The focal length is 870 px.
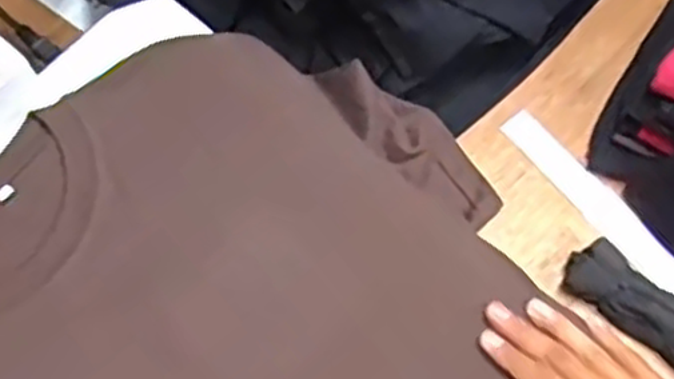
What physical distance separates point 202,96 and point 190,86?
0.51 inches

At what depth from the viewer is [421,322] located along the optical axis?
57.3 cm

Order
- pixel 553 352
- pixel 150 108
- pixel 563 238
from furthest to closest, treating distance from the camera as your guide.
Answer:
pixel 563 238, pixel 150 108, pixel 553 352

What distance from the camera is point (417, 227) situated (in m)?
0.586

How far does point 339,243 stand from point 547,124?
0.825 ft

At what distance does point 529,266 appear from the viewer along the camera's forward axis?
2.339 feet

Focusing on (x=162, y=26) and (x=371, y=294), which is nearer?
(x=371, y=294)

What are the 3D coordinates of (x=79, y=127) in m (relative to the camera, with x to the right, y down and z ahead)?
(-0.179, -0.043, 0.624)

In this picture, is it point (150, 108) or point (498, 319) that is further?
point (150, 108)

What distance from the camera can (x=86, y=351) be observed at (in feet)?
1.829

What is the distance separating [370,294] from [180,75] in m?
0.206

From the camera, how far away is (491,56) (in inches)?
29.49

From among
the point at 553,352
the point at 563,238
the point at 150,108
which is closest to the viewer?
the point at 553,352

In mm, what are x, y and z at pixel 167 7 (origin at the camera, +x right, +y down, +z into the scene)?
(-130, -140, 694)

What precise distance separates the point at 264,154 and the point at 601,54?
336 mm

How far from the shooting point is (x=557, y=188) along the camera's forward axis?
0.721 m

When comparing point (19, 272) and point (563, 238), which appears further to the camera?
point (563, 238)

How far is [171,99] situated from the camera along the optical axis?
2.045 ft

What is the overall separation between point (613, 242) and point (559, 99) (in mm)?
132

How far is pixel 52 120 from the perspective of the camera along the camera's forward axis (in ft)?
2.068

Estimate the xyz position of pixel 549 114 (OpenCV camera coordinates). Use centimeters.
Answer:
(18.1, -6.4, 74.1)

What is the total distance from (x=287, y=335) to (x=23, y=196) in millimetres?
203

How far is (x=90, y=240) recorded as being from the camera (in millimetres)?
589
